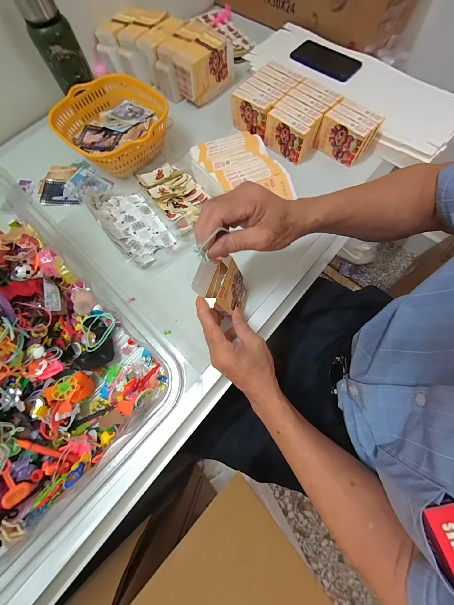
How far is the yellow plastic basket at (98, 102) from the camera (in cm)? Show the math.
Edges: (70, 88), (159, 152)
Real size ~ 21.8 cm
Size in the image = sqrt((159 - 70)**2 + (152 - 88)**2) = 110 px
Focal length ~ 230 px
Distance from the camera = focal length * real size / size in the image = 230 * 21.8 / 110 = 45.6 cm
